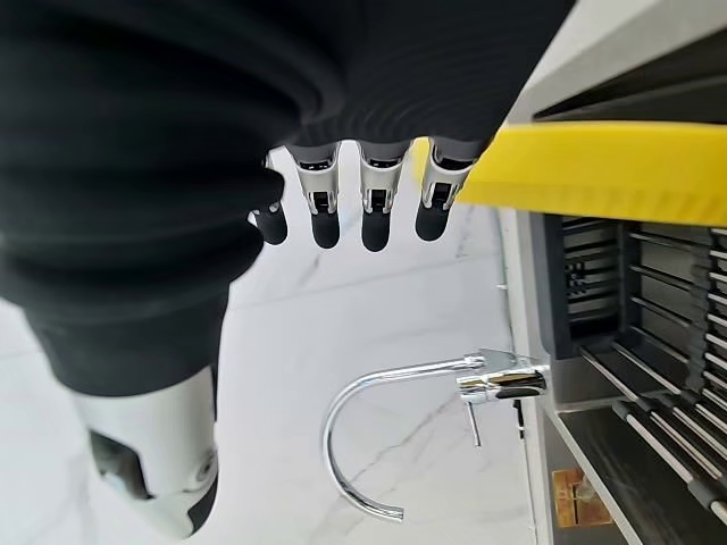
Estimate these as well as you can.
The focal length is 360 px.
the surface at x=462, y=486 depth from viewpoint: 26.7 in
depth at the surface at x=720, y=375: 10.3 in
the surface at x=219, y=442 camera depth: 27.8 in
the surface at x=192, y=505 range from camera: 3.5 in
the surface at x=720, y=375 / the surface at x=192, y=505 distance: 14.2 in
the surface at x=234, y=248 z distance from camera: 2.6 in
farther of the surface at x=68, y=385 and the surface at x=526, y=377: the surface at x=526, y=377
